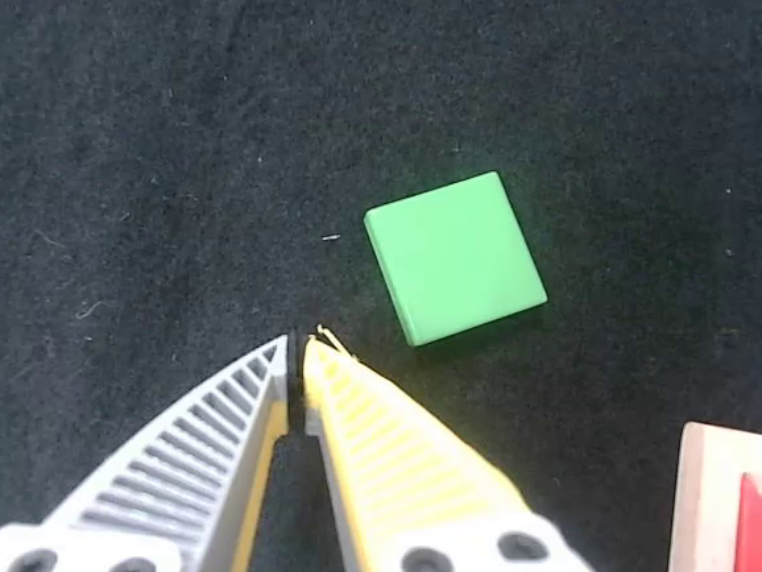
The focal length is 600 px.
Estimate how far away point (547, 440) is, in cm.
14.7
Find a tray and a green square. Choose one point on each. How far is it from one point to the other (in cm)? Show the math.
Tray: pixel (709, 510), depth: about 14.1 cm
Green square: pixel (455, 258), depth: about 14.5 cm
Gap across the image: about 8.4 cm
Depth gap = 14.5 - 14.1 = 0.4 cm
Distance = sqrt(gap across the image^2 + depth gap^2) = sqrt(8.4^2 + 0.4^2) = 8.4 cm
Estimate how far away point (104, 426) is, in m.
0.142
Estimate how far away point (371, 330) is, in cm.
15.0
